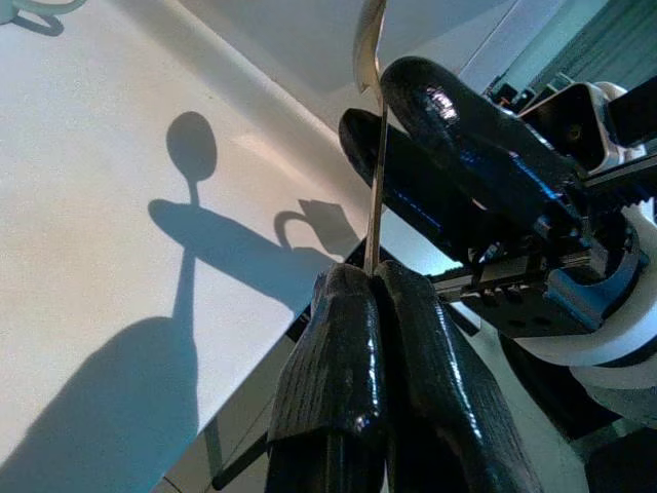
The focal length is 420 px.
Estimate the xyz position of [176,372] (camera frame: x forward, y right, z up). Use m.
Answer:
(0.143, -0.054, -0.043)

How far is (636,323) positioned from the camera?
0.127 meters

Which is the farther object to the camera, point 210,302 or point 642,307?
point 210,302

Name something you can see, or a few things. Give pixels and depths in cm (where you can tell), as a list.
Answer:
- spoon [377,192]
- white counter [91,206]: 17.2 cm

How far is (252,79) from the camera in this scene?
0.297 meters

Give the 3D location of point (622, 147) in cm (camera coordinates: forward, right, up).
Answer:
(15.8, 10.9, 3.7)

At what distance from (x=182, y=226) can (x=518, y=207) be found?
0.147 meters

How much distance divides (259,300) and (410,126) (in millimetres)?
114

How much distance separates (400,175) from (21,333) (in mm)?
128

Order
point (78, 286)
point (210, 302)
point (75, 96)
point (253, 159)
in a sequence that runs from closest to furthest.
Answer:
point (78, 286), point (210, 302), point (75, 96), point (253, 159)

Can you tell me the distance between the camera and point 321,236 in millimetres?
260

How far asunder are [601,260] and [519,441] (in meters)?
0.078

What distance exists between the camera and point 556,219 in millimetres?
109

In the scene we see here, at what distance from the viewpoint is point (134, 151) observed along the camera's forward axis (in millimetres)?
213

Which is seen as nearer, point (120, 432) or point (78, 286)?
point (120, 432)

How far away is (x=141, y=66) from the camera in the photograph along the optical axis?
0.278m

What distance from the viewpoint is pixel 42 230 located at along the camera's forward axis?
5.96 inches

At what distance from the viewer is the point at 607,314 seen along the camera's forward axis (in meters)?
0.131
